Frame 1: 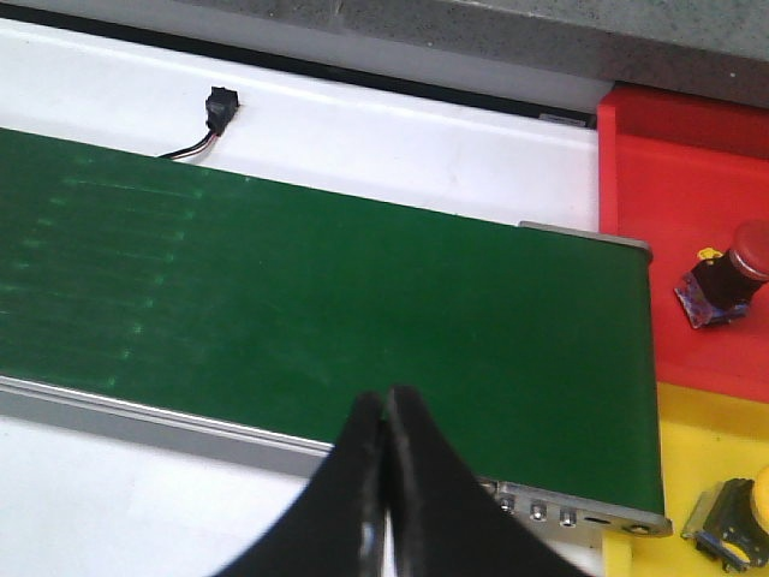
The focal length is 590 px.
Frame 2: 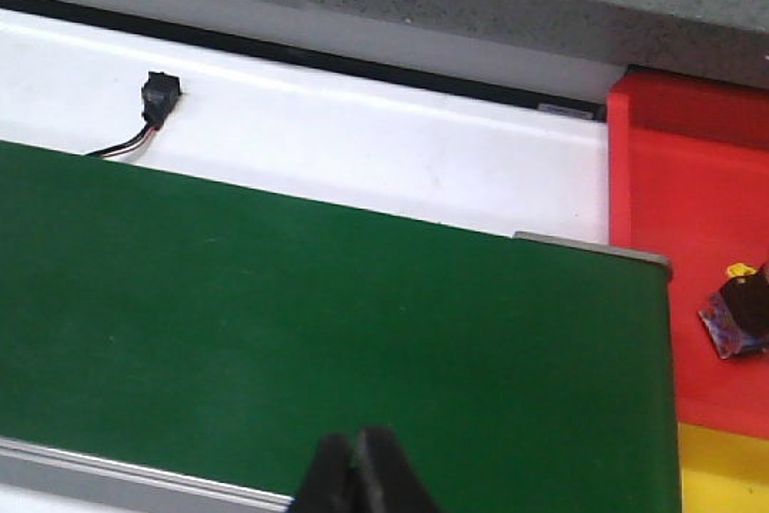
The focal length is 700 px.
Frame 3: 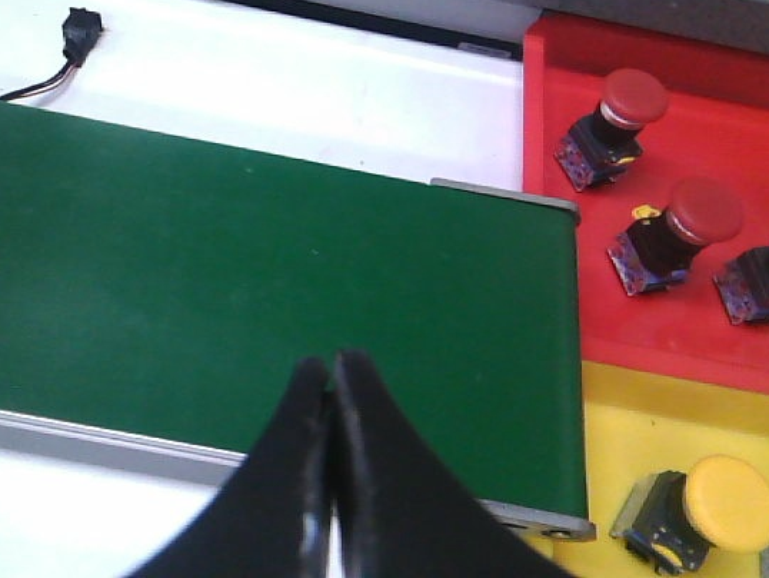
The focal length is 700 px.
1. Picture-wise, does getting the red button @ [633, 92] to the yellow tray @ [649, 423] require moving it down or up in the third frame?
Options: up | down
down
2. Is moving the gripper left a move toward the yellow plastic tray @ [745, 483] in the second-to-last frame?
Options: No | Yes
No
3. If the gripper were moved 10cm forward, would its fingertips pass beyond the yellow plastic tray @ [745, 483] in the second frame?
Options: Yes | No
No
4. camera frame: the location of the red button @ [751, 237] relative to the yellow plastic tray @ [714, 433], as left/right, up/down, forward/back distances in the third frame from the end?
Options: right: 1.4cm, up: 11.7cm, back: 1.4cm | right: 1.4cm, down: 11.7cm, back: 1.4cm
right: 1.4cm, up: 11.7cm, back: 1.4cm
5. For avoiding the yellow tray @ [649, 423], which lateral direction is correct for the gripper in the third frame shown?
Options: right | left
left
